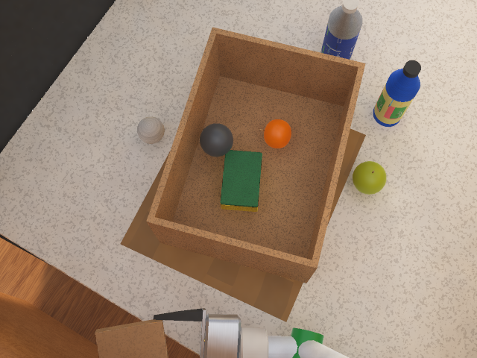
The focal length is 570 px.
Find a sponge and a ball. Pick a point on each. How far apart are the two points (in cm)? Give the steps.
Sponge: pixel (241, 180), depth ≈ 113.8 cm
Ball: pixel (150, 130), depth ≈ 116.6 cm
Offset across the image ≈ 21.0 cm
Depth offset = 116.6 - 113.8 = 2.8 cm
Distance = √(offset across the image² + depth offset²) = √(21.0² + 2.8²) = 21.2 cm
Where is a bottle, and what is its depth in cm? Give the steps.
Location: (397, 95)
Opposite edges: (384, 85), (412, 100)
Apparent size = √((412 - 384)² + (100 - 85)²) = 32 px
True size ≈ 5.9 cm
Depth = focal length × true size / apparent size = 570 × 5.9 / 32 = 105.1 cm
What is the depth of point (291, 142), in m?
1.207
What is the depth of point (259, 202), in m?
1.166
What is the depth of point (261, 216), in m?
1.156
